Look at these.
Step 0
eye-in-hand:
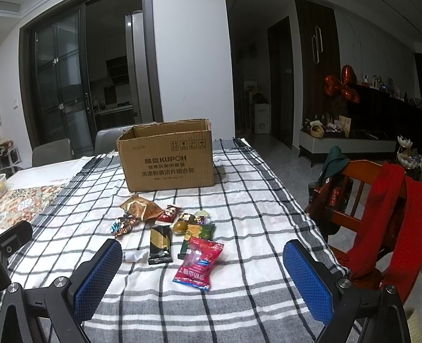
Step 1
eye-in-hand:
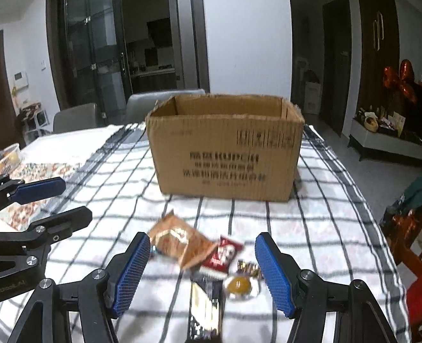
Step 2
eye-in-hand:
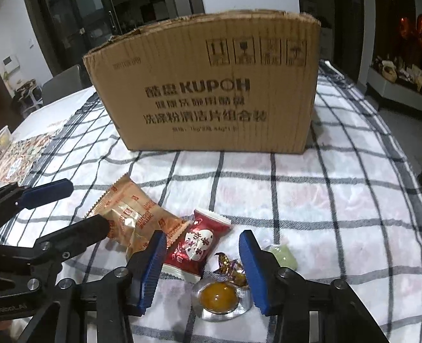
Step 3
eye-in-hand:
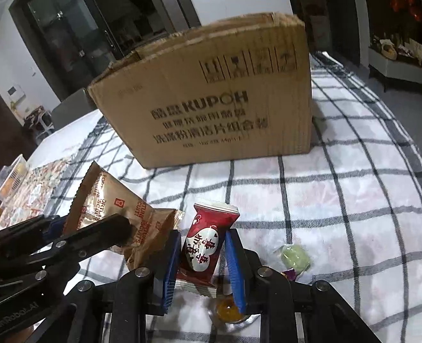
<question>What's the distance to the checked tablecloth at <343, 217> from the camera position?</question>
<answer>Approximately 15 centimetres</answer>
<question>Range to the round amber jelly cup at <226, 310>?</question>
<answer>Approximately 12 centimetres</answer>
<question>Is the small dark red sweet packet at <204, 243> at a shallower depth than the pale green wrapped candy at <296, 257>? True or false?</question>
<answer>True</answer>
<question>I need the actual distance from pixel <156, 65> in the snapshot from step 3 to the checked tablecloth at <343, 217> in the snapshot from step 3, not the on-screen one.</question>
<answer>Approximately 23 centimetres</answer>
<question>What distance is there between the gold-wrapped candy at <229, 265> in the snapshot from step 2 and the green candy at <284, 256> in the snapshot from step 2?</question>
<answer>Approximately 4 centimetres</answer>
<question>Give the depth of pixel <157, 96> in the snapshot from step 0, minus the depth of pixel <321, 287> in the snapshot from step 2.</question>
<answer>144 centimetres</answer>
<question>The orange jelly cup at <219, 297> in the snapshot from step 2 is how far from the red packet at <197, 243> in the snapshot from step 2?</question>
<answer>Approximately 5 centimetres</answer>
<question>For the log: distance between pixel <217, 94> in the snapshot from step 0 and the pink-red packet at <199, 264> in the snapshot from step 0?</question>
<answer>Approximately 149 centimetres</answer>
